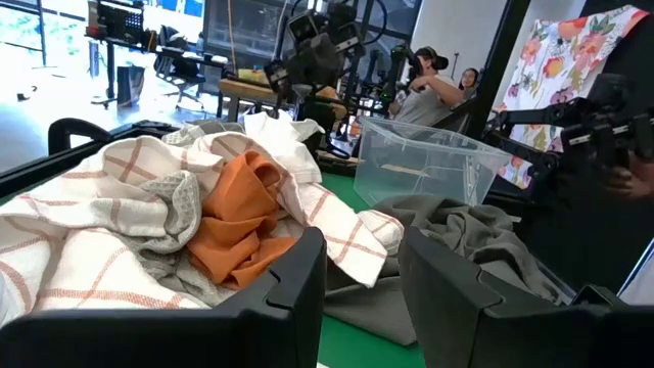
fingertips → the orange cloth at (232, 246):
10.1 inches
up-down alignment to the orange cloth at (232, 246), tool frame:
4.6 inches down
